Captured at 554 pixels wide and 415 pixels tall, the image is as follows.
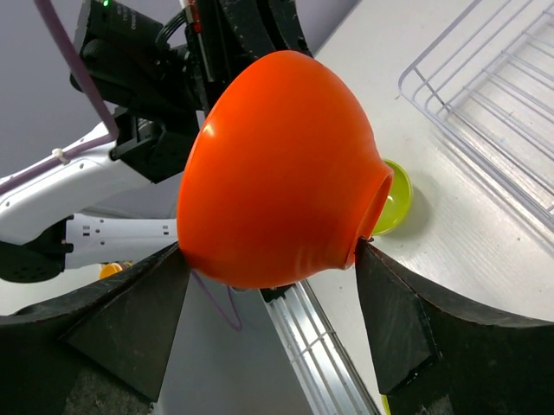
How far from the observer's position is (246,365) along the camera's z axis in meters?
0.63

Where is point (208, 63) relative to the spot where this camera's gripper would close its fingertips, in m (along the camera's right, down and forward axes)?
(-0.041, -0.106, 0.058)

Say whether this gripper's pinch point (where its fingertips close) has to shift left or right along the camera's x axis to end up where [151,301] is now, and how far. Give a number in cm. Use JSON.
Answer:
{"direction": "left", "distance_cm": 3.6}

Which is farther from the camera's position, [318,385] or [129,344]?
[318,385]

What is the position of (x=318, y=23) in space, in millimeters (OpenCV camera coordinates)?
(72, -374, 694)

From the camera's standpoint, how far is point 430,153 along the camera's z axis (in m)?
0.50

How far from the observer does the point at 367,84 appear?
0.60m

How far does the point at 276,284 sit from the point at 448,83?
1.601 ft

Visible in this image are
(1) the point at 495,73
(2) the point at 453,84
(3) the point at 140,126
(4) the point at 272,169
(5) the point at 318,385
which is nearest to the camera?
(4) the point at 272,169

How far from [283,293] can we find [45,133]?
519 millimetres

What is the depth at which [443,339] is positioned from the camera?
66mm

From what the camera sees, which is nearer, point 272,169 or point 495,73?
point 272,169

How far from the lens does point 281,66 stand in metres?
0.12

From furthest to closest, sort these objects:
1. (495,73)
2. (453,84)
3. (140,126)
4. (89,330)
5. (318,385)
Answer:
(318,385), (453,84), (495,73), (140,126), (89,330)

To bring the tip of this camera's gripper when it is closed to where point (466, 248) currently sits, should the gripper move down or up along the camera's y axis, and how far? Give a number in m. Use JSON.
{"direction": "down", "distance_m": 0.037}

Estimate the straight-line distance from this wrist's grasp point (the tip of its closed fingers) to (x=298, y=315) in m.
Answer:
0.47

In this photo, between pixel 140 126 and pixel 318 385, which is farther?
pixel 318 385

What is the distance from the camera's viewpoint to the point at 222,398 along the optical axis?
65.0 cm

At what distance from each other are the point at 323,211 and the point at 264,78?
51 millimetres

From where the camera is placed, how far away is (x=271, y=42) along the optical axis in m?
0.20

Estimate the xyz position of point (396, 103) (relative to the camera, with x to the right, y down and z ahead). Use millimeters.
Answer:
(182, -167, 551)

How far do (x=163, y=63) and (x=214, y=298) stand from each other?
22.15 inches

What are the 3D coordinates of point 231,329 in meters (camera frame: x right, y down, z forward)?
(-0.104, 0.248, 0.677)

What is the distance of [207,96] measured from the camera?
22.1cm

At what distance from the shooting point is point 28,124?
589 millimetres

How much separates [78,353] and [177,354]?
2.588 feet

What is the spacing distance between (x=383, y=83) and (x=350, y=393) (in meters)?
0.49
